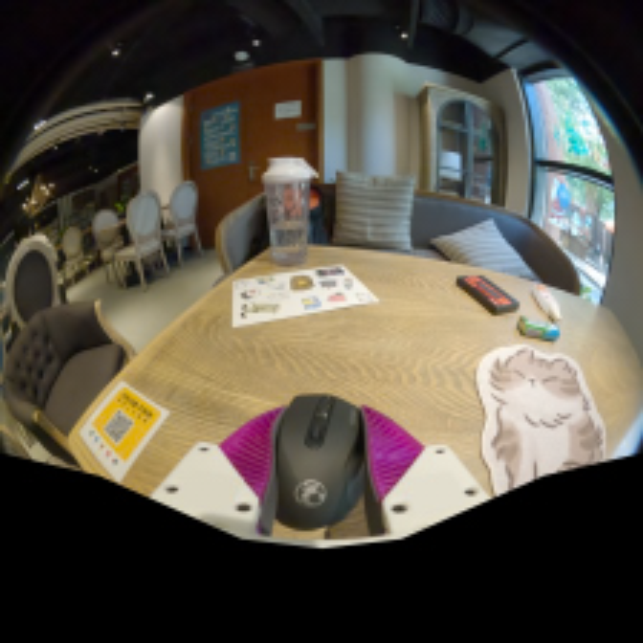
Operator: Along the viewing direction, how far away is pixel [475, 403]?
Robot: 216 millimeters
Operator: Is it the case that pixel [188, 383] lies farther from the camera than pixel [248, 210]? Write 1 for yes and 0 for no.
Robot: 0
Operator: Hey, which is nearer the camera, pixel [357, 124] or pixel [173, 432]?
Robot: pixel [173, 432]
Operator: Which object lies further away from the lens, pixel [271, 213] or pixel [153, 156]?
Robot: pixel [153, 156]
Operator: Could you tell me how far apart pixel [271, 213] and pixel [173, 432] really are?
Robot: 417 millimeters
